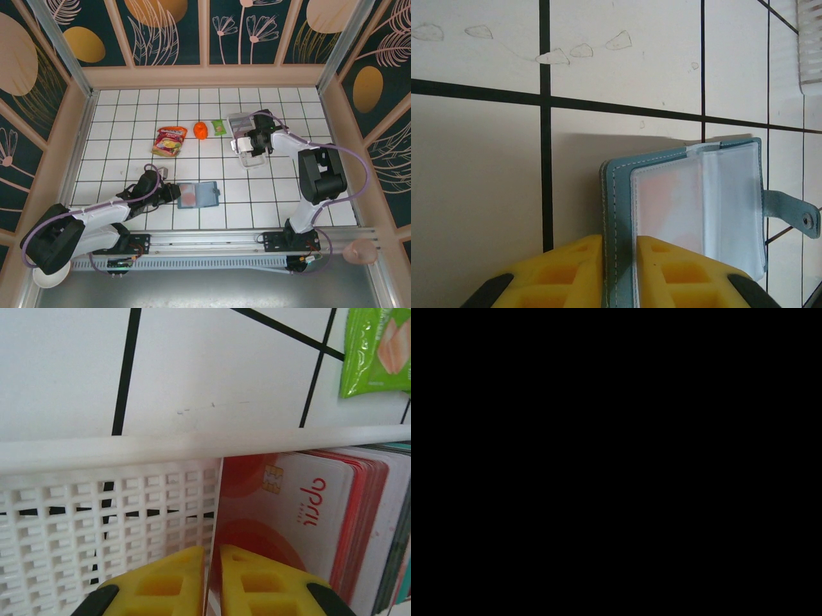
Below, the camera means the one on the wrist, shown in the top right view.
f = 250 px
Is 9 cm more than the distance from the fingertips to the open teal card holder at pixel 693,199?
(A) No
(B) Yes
B
